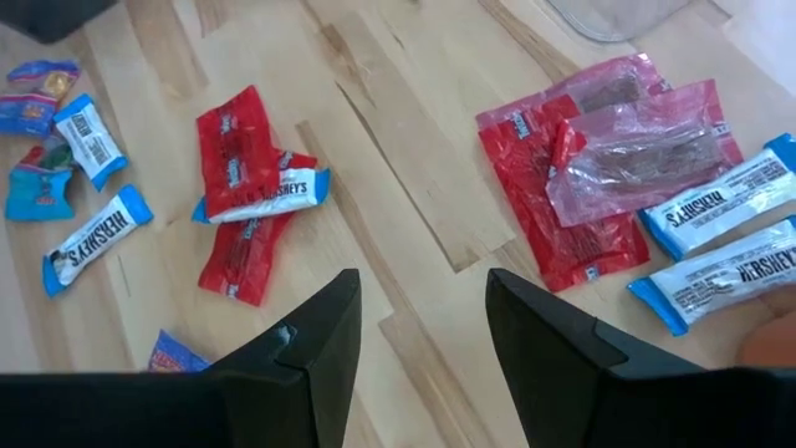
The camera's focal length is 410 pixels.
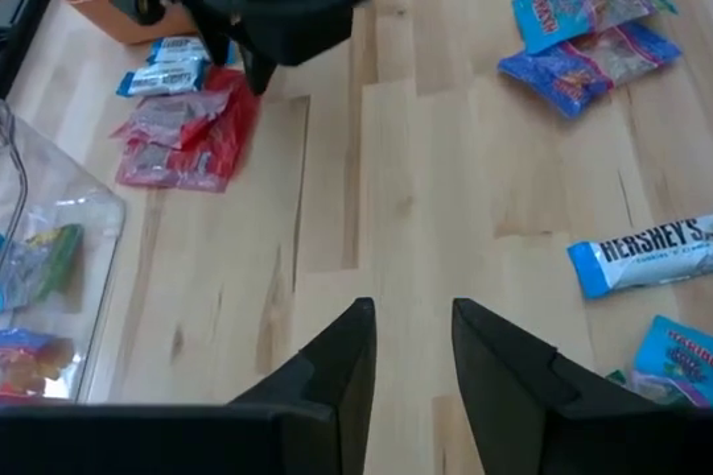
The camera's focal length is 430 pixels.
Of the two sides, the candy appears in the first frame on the left.
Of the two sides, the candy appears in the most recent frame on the right.
